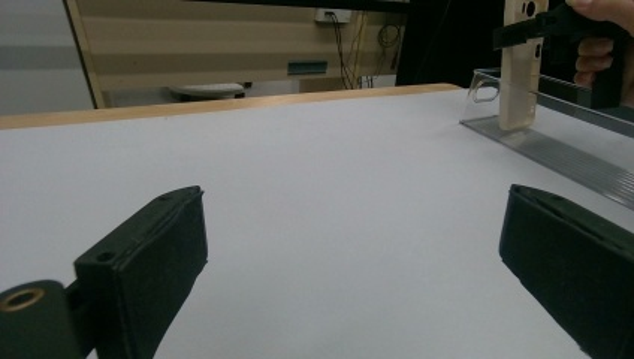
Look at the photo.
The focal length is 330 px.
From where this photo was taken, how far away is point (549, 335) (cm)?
18.2 cm
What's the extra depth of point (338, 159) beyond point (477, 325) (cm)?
15.1 cm
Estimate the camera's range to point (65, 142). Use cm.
30.9 cm
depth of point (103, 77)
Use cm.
121.5 cm
